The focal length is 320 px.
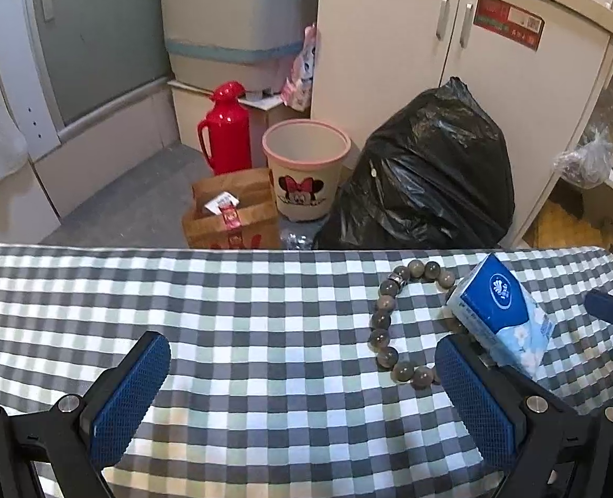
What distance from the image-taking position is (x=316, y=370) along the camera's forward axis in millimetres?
165

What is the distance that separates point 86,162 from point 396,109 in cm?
100.5

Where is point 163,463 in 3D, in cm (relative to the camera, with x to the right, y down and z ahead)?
(-6.9, 10.5, 12.1)

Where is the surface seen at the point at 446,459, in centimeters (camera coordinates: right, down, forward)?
(7.2, 10.9, 13.0)

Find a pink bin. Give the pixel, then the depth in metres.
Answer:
(305, 168), 0.773 metres

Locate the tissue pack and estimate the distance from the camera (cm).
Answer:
(498,312), 16.0 cm

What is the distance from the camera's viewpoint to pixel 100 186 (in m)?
1.00

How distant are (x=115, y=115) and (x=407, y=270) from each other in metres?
1.12

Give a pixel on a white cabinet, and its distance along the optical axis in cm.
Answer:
(461, 57), 55.2 cm

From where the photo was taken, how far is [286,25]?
2.368 feet

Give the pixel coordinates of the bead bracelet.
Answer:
(391, 330)

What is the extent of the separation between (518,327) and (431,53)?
665mm

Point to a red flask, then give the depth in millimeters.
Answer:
[226, 136], 806 millimeters

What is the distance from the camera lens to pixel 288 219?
3.033 feet

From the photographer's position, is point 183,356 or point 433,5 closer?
point 183,356

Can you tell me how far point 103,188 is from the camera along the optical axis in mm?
1019

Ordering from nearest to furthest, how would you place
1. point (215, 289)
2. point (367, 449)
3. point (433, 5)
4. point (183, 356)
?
point (367, 449) < point (183, 356) < point (215, 289) < point (433, 5)

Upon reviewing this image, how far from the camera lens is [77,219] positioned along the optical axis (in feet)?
3.00

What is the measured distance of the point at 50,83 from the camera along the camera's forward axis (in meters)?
0.65

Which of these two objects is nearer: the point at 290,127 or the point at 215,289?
the point at 215,289

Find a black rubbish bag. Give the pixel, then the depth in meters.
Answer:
(430,178), 0.630 meters

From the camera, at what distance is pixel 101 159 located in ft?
3.13

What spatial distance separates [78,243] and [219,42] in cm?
75.6
